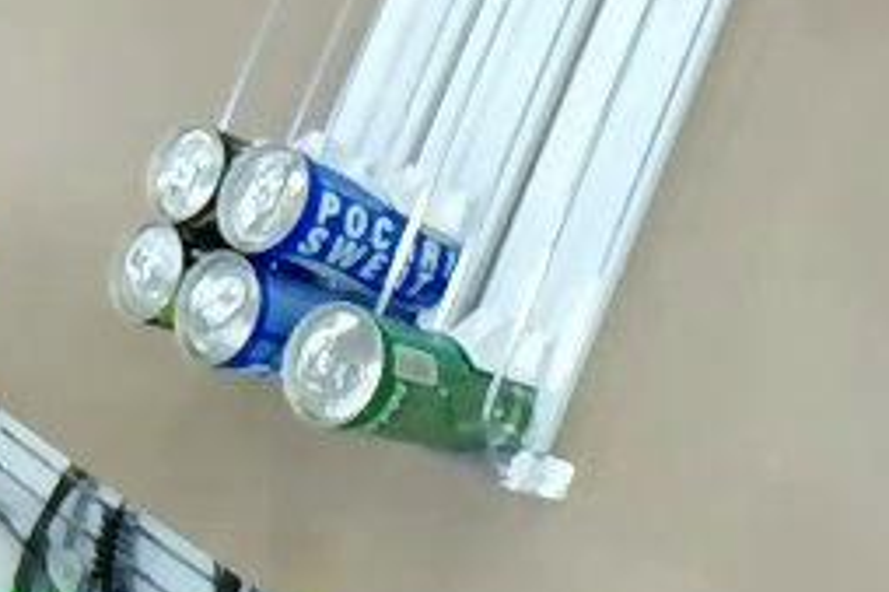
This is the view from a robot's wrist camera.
Prompt: Is the green can @ (355,369)'s width under 4.1 inches? Format: JSON
Response: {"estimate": true}

Prompt: Please identify which of the green can @ (355,369) and the rack @ (512,96) is nearest the camera. Format: JSON
Response: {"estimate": "green can"}

